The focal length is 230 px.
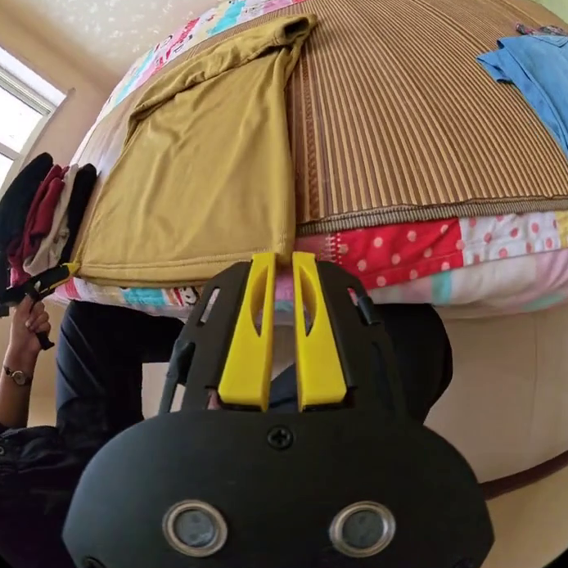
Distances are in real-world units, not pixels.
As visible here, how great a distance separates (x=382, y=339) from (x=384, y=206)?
114 millimetres

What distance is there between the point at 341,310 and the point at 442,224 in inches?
4.67

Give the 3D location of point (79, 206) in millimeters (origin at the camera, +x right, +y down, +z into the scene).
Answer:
(-502, -177, 410)

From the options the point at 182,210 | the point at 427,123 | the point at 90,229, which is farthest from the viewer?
the point at 90,229

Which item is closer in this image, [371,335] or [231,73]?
[371,335]

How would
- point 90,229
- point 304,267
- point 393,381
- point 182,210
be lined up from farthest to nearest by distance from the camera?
point 90,229
point 182,210
point 304,267
point 393,381

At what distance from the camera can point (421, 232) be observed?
5.77 inches

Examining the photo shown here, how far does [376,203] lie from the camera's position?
0.513 ft

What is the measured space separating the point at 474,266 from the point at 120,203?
452mm

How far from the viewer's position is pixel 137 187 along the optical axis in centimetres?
28.7

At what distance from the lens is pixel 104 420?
0.317 m

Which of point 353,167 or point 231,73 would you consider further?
point 231,73

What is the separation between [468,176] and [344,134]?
0.375ft

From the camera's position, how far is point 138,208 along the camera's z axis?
27.1 cm

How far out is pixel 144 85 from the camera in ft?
1.722

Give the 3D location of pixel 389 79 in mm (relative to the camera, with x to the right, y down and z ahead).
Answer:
(121, -221, 176)

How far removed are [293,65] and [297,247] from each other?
0.866 feet

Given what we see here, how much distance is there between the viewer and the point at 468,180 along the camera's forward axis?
0.438 ft

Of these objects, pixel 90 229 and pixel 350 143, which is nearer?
pixel 350 143

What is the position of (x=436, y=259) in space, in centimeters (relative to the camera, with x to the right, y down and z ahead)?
(11.0, -1.6, 14.6)

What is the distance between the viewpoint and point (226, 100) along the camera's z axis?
247 mm

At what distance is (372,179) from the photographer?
16.2 centimetres

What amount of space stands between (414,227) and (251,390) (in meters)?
0.150
